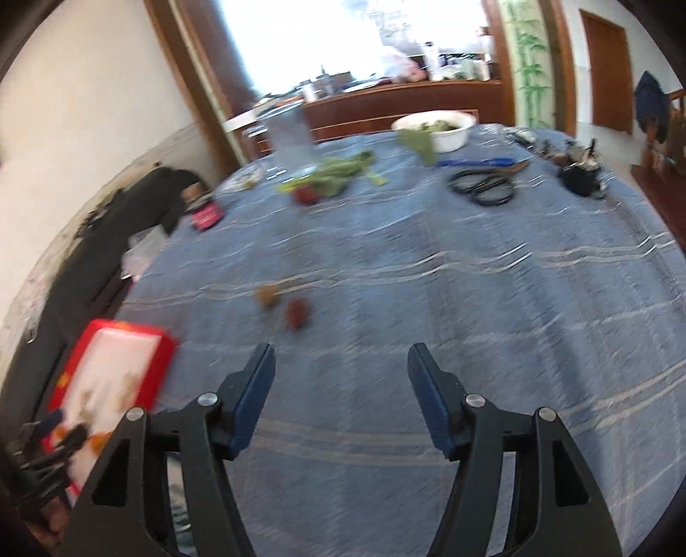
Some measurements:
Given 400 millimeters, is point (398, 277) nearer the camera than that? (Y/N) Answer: Y.
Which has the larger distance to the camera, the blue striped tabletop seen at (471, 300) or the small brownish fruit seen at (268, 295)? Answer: The small brownish fruit.
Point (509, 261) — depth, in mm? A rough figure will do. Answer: 210 millimeters.
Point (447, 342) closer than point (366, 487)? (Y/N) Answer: N.
